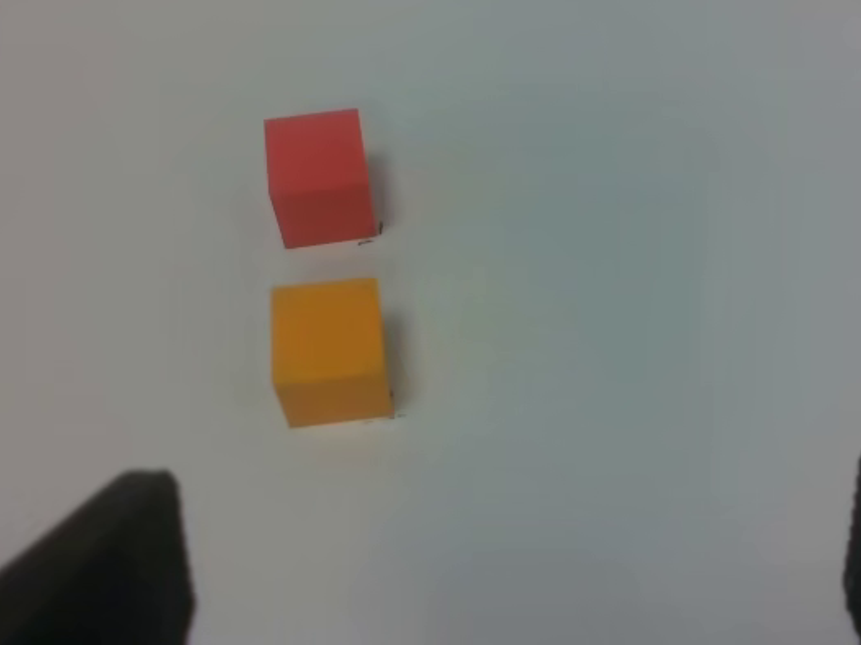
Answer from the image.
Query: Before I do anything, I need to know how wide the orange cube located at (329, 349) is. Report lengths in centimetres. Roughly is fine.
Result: Something like 4 cm.
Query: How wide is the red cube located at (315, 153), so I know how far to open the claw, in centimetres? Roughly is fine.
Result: Maybe 4 cm.
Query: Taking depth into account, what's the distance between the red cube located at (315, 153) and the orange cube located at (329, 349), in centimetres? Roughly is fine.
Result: The distance is about 9 cm.
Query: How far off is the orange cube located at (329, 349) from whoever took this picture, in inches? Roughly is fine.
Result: It's roughly 14 in from the lens.
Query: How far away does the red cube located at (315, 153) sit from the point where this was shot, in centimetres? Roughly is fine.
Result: 40 cm or so.
